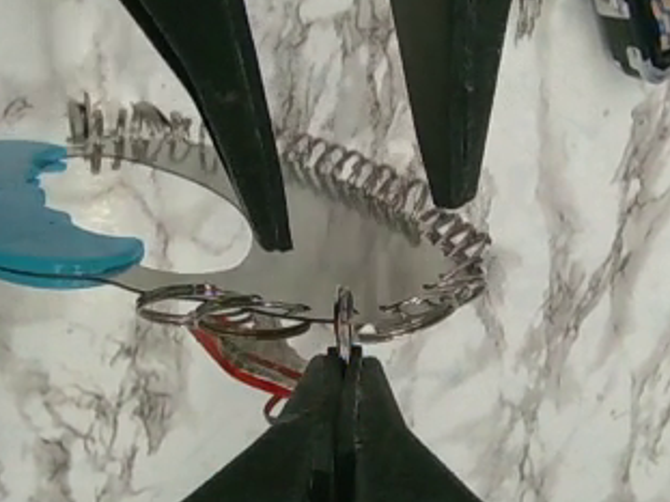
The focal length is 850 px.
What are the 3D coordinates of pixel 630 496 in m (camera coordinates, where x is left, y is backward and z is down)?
(-0.233, -0.651, 0.194)

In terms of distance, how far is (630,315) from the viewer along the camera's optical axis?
0.58 metres

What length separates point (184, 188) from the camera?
0.43 m

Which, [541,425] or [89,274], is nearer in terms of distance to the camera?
[89,274]

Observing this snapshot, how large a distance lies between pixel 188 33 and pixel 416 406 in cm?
45.5

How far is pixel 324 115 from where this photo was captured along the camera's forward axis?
445mm

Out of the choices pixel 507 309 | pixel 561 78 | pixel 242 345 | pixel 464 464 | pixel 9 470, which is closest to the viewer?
pixel 242 345

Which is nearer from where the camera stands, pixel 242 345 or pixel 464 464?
pixel 242 345

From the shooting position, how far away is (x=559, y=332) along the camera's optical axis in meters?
0.56

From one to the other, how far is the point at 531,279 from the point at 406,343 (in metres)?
0.09

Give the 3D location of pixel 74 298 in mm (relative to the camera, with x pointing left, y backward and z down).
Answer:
(131, -433, 24)

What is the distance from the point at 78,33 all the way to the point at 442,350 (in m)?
0.28

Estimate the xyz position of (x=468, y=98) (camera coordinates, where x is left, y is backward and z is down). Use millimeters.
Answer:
(-20, -125, -23)

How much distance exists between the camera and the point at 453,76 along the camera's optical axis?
4.82 inches

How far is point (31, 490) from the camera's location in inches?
18.23

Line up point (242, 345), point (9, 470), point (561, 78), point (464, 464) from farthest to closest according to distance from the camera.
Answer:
point (464, 464), point (561, 78), point (9, 470), point (242, 345)

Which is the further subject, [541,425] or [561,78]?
[541,425]

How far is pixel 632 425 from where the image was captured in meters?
0.62

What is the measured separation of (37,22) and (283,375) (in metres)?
0.28

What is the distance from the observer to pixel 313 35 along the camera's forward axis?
1.404ft

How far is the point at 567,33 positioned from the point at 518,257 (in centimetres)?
13.8

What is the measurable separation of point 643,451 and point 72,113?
1.580 ft

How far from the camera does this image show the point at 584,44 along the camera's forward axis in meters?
0.49
